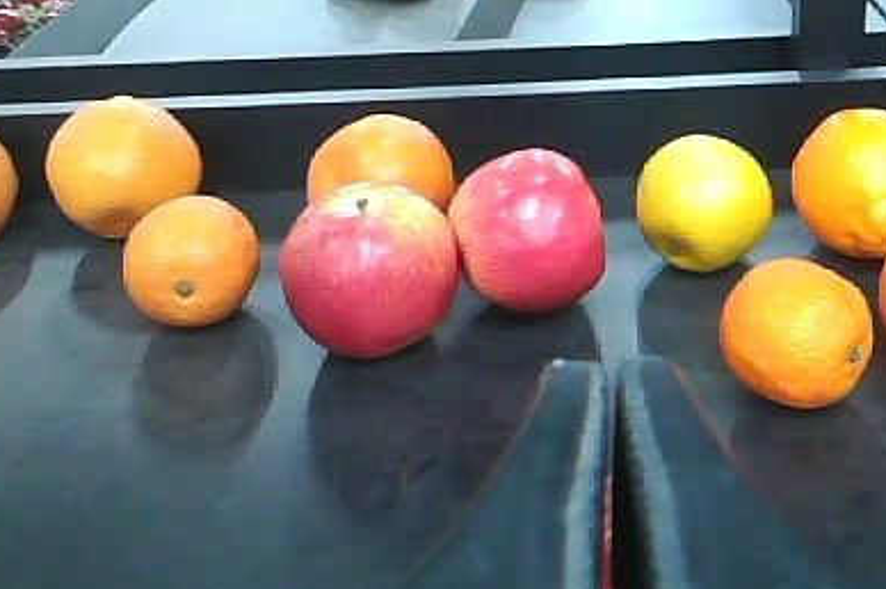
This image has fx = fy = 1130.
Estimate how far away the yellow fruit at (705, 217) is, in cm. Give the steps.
Actual span ~ 8.2 cm
Endpoints: (705, 135), (705, 270)
Span in pixels = 270 - 135 = 135 px
Distance = focal length * actual span / span in pixels = 1130 * 8.2 / 135 = 68.6 cm
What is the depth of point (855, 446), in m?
0.547
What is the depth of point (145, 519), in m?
0.515
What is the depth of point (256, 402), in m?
0.594
